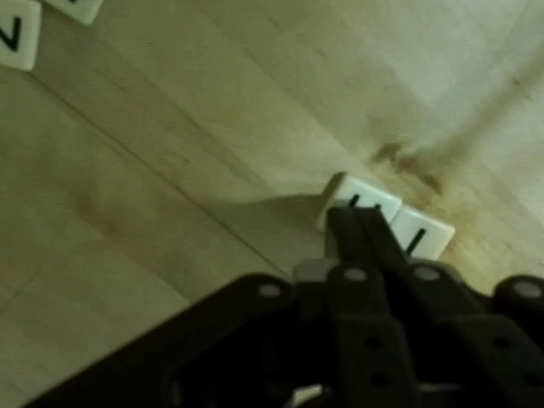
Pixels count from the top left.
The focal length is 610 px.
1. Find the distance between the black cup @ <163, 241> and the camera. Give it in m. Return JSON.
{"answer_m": null}
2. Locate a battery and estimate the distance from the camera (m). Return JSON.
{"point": null, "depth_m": null}
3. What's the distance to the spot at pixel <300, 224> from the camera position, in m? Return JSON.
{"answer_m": 0.183}
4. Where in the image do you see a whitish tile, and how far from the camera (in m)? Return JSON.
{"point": [367, 191], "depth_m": 0.175}
